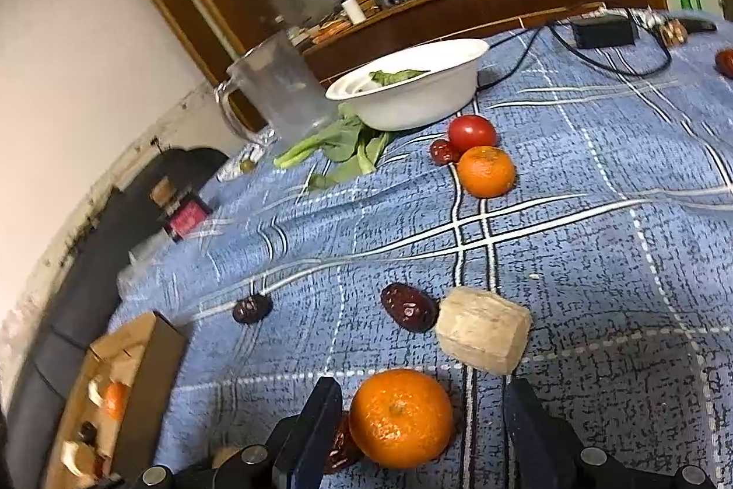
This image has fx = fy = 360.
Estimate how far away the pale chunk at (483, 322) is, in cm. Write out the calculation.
Physical size ≈ 2.8 cm
Opposite edges: (465, 364), (497, 294)
Apparent size = √((497 - 465)² + (364 - 294)²) = 77 px
Distance from the camera = focal length · physical size / apparent size = 360 · 2.8 / 77 = 13.1 cm
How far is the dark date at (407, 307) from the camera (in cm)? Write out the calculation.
Physical size ≈ 1.8 cm
Opposite edges: (399, 326), (417, 288)
Apparent size = √((417 - 399)² + (326 - 288)²) = 42 px
Distance from the camera = focal length · physical size / apparent size = 360 · 1.8 / 42 = 15.4 cm
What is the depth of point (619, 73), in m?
0.22
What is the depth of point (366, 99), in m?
0.26
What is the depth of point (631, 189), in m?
0.16
